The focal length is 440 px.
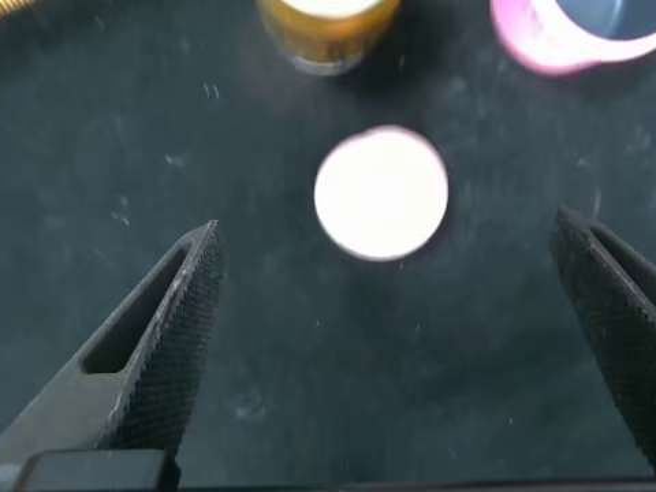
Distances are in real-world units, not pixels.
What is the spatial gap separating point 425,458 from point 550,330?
118 mm

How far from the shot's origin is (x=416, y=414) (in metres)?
0.28

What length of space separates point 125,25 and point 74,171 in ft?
0.27

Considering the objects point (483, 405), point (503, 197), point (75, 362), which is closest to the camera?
point (75, 362)

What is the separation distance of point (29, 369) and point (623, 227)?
36.8cm

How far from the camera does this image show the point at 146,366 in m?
0.08

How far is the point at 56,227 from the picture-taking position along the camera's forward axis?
0.25m

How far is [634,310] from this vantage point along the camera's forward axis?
8.1 centimetres

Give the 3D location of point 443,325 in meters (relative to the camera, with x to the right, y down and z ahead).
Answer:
(0.072, 0.050, 0.272)

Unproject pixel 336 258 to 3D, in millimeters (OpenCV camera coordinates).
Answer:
(6, 8, 261)

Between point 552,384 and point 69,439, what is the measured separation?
0.961ft

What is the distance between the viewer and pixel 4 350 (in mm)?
261

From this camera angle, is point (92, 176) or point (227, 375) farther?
point (227, 375)

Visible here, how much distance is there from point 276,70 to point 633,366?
216 mm

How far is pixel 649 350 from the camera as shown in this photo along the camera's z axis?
0.252 ft

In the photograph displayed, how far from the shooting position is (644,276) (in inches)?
3.44

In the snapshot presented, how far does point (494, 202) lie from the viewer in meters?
0.26

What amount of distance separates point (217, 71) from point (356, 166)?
95 millimetres

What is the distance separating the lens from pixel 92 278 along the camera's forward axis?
0.26 m

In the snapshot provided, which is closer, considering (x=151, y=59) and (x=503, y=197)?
(x=151, y=59)

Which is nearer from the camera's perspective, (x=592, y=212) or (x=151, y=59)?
(x=151, y=59)

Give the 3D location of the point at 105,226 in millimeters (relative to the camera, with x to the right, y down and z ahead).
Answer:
(-123, -11, 251)

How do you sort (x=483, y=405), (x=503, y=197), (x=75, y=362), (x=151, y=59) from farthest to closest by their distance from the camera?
(x=483, y=405)
(x=503, y=197)
(x=151, y=59)
(x=75, y=362)
